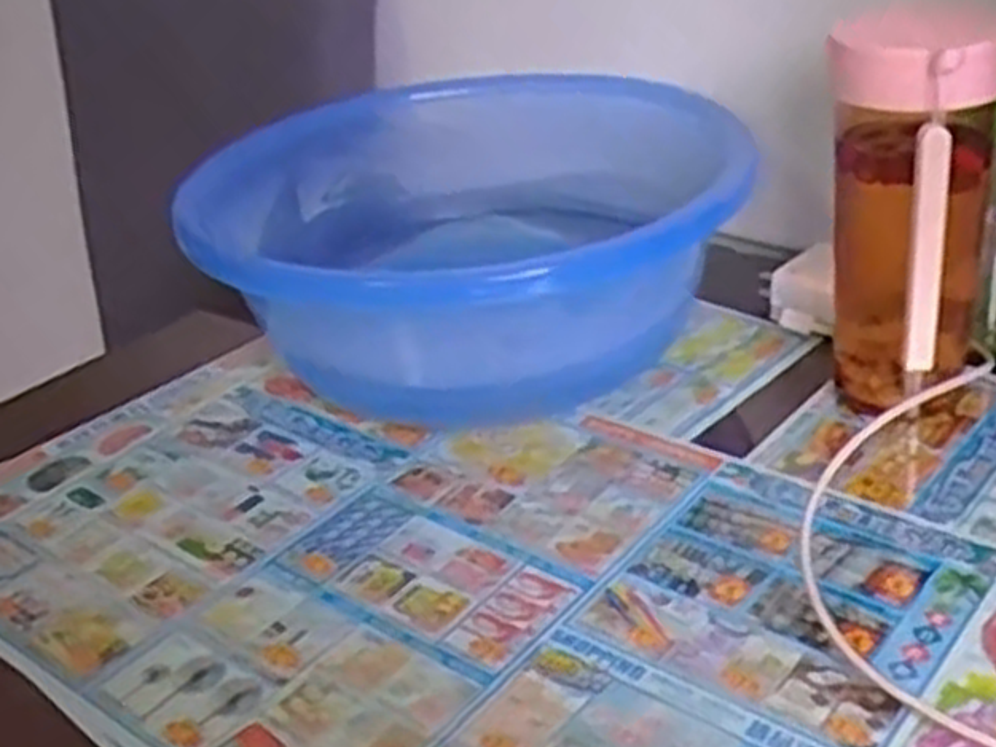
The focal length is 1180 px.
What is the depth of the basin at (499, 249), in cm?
74.3
